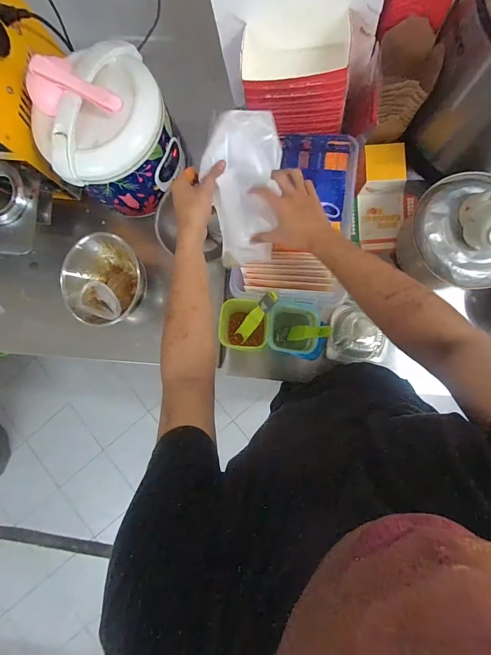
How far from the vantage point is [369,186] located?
760mm

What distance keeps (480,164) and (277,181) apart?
0.467m

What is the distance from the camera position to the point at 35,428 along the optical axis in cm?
162.6

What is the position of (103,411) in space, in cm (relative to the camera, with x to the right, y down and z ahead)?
(-74.9, 44.6, 170.2)

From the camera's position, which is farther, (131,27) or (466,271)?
(131,27)

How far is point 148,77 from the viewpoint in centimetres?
58.1

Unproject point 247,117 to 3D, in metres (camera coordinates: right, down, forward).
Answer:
(0.004, -0.345, 0.528)

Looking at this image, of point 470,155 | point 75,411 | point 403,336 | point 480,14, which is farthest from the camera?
point 75,411

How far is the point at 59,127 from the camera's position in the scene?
0.552 metres

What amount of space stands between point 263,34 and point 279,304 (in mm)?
500

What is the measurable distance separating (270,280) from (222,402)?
99.4cm

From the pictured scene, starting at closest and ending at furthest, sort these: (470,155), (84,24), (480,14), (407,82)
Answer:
1. (480,14)
2. (407,82)
3. (470,155)
4. (84,24)

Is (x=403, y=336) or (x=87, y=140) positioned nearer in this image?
(x=403, y=336)

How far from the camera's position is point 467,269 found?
1.949 feet

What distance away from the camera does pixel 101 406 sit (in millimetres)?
1702

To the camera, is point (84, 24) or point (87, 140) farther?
point (84, 24)

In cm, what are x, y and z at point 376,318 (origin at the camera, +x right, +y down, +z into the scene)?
(19.0, -1.4, 46.9)

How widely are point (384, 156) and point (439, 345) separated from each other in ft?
1.861

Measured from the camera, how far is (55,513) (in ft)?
5.463

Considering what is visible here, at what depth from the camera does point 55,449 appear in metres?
1.654

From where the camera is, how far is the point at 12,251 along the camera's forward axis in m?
0.720

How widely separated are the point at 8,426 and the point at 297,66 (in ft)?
6.530

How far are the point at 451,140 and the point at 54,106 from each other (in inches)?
30.13
